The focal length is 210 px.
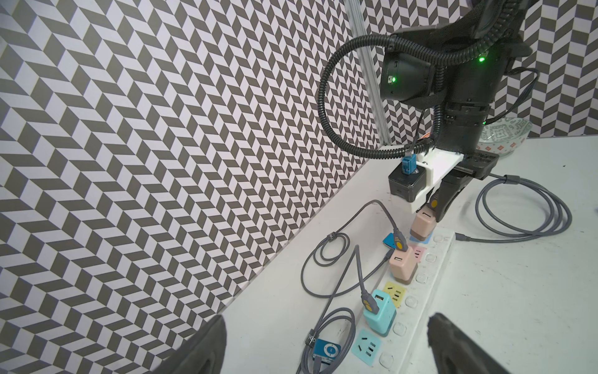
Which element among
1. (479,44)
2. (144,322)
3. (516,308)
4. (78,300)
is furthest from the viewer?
(144,322)

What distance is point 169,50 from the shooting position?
0.391 meters

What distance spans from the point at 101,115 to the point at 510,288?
683mm

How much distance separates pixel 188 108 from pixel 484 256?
1.985ft

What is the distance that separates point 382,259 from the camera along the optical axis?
430 millimetres

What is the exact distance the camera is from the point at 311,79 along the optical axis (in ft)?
1.959

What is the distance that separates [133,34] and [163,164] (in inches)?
8.06

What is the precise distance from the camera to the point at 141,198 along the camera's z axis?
39.7 cm

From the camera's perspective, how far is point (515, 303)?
0.940 feet

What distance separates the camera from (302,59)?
1.864ft

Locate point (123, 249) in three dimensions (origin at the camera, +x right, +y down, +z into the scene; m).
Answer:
(-0.364, 0.084, 0.391)

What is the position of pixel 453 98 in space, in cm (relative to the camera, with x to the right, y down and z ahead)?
(15.8, -11.3, 24.6)

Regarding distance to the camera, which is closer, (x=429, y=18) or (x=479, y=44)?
(x=479, y=44)

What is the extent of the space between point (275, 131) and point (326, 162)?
19.9 centimetres

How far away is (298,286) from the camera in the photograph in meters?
0.468

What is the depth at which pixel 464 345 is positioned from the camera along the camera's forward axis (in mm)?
72

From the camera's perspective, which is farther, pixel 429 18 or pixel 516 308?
pixel 429 18
